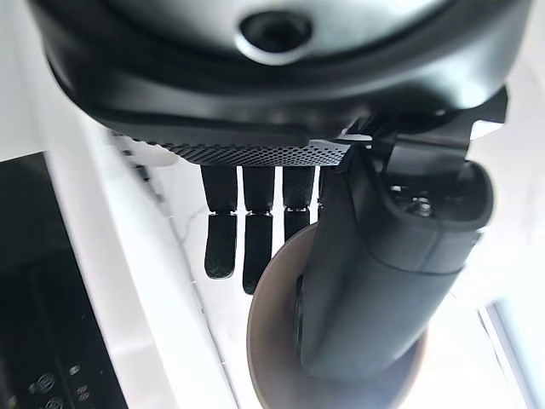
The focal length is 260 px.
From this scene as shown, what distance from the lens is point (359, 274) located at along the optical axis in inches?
2.46

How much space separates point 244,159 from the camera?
109mm

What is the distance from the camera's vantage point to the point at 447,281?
6.1cm

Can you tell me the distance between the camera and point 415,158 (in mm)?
56

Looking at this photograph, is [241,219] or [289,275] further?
[241,219]

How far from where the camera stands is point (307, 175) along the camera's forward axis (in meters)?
0.146

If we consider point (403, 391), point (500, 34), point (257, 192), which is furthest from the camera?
point (257, 192)

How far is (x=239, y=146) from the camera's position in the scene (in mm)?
70

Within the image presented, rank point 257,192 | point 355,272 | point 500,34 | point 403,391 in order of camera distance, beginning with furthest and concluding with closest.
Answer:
point 257,192, point 403,391, point 355,272, point 500,34

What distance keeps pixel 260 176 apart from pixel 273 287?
0.205 ft

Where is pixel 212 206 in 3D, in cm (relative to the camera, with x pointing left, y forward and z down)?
(4.3, 15.0, -0.5)

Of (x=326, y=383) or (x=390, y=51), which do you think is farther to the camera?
(x=326, y=383)

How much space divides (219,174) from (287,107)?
95mm

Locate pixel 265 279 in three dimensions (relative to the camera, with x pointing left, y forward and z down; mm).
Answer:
(9, 108, 27)

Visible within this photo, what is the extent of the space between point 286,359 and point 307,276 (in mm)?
46

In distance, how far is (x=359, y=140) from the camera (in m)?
0.072

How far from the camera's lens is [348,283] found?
0.217ft

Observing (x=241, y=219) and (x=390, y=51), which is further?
(x=241, y=219)

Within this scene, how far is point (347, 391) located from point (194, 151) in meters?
0.105

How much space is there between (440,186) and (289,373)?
92 millimetres

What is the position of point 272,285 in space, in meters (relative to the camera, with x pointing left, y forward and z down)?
(0.005, 0.110, 0.030)

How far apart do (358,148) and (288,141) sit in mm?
17

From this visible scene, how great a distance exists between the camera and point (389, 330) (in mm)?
72
